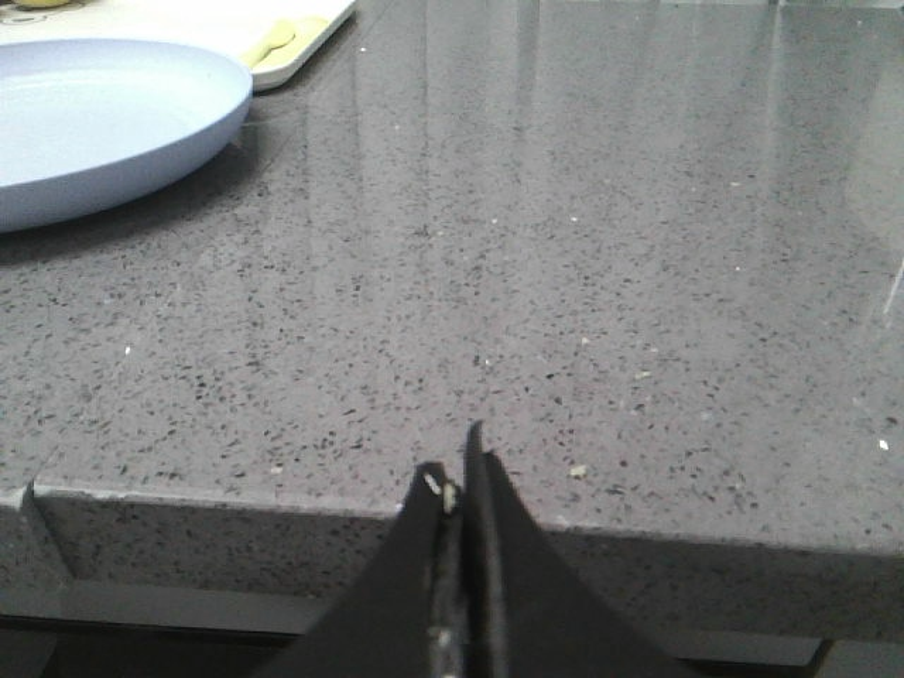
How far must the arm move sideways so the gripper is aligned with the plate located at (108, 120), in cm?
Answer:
19.2 cm to the left.
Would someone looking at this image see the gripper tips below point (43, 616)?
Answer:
No.
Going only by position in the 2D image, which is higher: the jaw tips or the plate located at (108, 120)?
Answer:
The plate located at (108, 120).
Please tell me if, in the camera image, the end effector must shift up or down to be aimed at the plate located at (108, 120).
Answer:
Up.
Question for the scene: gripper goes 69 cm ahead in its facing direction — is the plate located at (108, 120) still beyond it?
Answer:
No.
